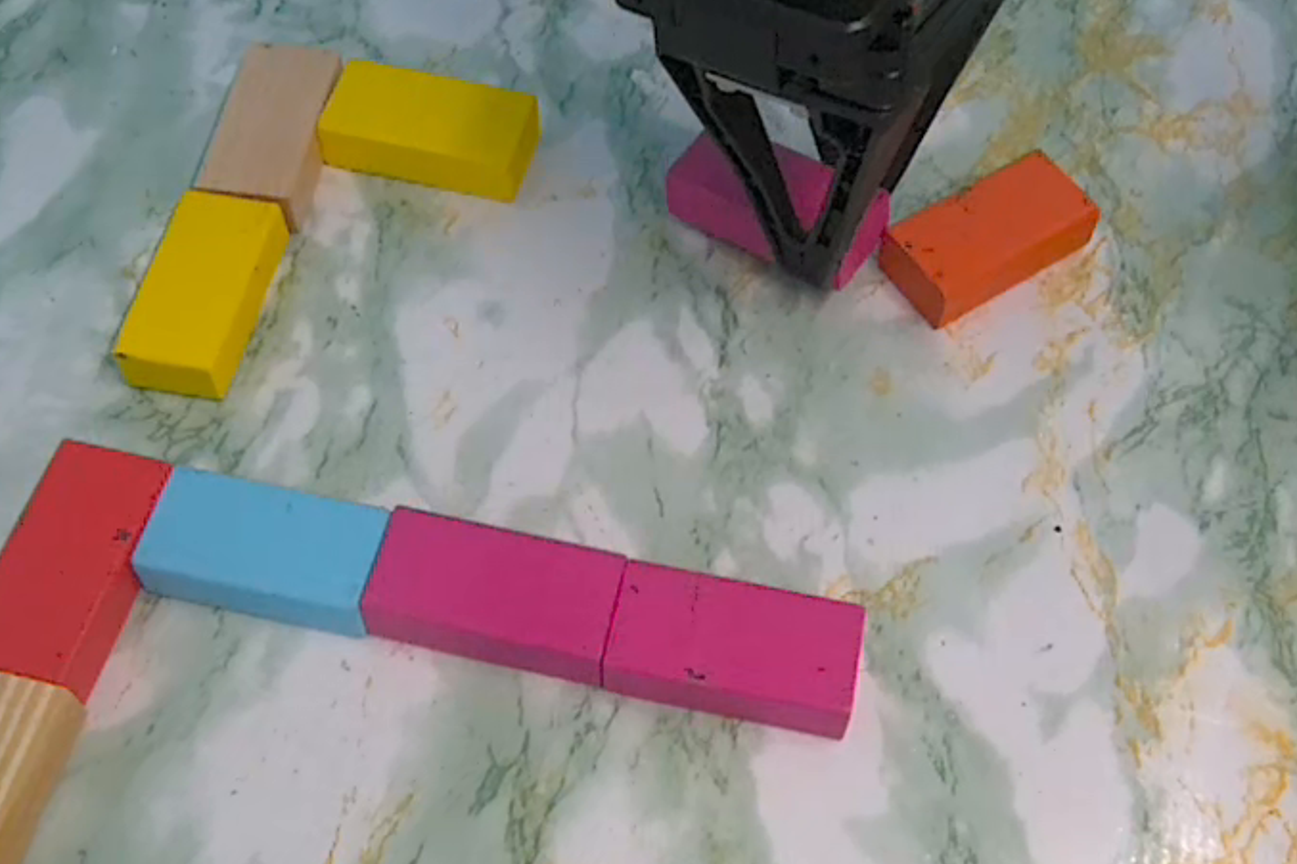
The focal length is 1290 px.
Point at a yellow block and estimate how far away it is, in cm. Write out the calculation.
Location: (409, 129)
Edges: (324, 109), (533, 150)
Size in the image = sqrt((533 - 324)^2 + (150 - 109)^2) = 213 px
Actual size ≈ 6.5 cm
Distance = focal length * actual size / size in the image = 1290 * 6.5 / 213 = 39.4 cm
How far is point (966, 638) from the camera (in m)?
0.33
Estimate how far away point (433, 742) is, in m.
0.31
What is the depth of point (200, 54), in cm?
42.1
